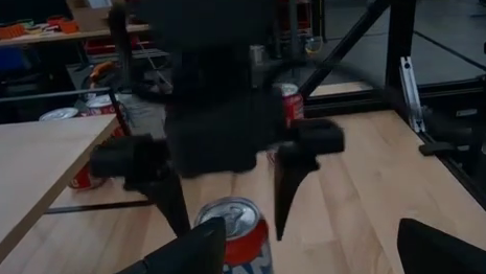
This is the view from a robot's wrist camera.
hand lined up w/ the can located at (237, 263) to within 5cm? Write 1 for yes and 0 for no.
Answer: 0
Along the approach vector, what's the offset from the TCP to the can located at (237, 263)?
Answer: 12.9cm
